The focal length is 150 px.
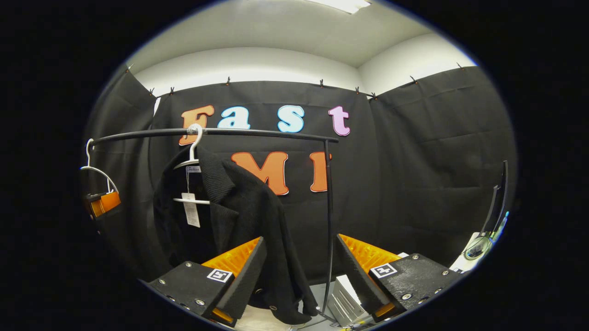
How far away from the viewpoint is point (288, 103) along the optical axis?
3.479ft

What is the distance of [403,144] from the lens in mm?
951

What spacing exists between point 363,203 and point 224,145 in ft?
4.048

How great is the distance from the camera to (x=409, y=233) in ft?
2.644

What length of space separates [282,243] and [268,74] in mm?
1463

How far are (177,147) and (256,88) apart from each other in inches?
33.14

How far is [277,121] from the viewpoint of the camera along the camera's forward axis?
3.388ft

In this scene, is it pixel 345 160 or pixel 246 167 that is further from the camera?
pixel 345 160

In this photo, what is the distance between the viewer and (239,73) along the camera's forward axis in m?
1.017

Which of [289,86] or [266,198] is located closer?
[266,198]

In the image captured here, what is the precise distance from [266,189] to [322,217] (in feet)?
3.083

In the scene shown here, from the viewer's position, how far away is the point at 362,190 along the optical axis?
1147mm

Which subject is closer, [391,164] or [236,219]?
[236,219]

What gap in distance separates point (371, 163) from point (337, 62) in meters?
1.979

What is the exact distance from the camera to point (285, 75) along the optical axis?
112.9 cm

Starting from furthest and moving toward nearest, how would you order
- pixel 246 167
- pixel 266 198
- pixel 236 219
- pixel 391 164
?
1. pixel 391 164
2. pixel 246 167
3. pixel 266 198
4. pixel 236 219

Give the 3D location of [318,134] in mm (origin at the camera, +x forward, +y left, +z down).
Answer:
(1095, -174, -304)

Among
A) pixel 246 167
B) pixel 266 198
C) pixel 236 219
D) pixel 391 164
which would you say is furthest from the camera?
pixel 391 164

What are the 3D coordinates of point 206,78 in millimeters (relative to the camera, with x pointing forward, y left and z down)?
(929, 851, -977)

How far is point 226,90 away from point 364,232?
1900 millimetres

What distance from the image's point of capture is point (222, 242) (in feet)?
0.625

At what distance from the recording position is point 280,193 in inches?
39.92

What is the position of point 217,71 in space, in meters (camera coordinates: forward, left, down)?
(0.954, 0.771, -1.085)
